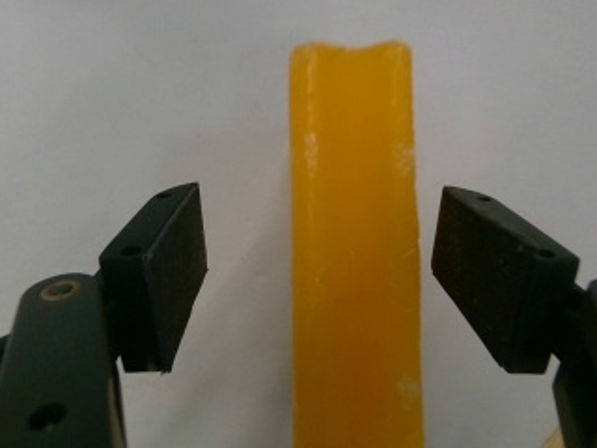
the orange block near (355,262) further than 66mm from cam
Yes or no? Yes.
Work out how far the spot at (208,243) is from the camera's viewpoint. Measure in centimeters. 15.9cm.
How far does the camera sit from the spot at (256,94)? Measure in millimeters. 165mm.
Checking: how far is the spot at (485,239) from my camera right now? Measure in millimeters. 88mm.
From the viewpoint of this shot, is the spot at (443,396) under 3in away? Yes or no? No.
